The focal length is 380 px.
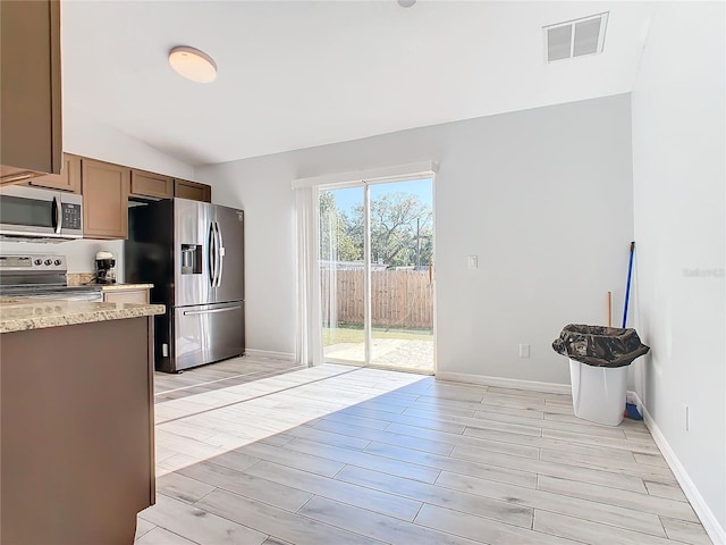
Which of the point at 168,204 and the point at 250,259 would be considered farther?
the point at 250,259

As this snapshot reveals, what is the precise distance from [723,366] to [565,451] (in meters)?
1.07

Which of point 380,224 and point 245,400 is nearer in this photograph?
point 245,400

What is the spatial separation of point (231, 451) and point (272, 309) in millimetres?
2541

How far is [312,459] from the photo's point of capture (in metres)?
2.24

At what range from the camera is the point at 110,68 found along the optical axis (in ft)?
11.0

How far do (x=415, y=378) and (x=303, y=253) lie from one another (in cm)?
189

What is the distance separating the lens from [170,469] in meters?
2.14

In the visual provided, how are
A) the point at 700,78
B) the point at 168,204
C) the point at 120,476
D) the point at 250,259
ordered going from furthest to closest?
the point at 250,259 > the point at 168,204 > the point at 700,78 > the point at 120,476

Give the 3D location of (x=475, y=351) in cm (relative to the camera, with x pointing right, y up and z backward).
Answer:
(108, -76, -369)

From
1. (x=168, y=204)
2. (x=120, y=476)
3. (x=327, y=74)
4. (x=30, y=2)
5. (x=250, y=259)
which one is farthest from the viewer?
(x=250, y=259)

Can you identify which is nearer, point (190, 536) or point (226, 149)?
point (190, 536)

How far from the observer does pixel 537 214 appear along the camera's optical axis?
3453 millimetres

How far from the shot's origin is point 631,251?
10.2 ft

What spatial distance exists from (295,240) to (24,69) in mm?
3585

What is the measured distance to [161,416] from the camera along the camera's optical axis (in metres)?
2.91

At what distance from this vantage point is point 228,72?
330 centimetres

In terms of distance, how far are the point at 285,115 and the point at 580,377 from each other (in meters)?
3.51

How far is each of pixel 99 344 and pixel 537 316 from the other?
3.27 m

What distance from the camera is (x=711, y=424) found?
1632 mm

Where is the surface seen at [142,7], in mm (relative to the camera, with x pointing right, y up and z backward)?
(-1536, 1845, -2678)

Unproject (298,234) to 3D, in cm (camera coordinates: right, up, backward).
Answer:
(-75, 45, -452)

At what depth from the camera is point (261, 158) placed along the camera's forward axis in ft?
15.8
